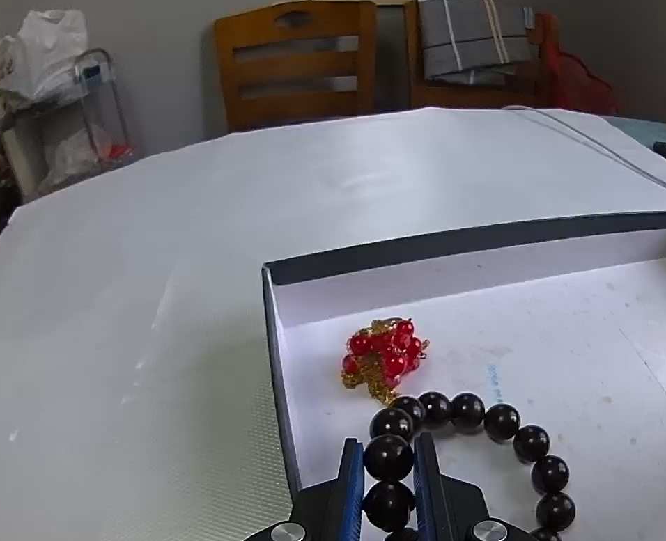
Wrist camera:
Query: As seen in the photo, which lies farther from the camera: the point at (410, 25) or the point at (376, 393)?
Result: The point at (410, 25)
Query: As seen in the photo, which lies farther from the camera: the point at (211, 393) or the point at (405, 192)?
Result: The point at (405, 192)
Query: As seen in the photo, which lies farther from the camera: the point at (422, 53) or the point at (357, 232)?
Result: The point at (422, 53)
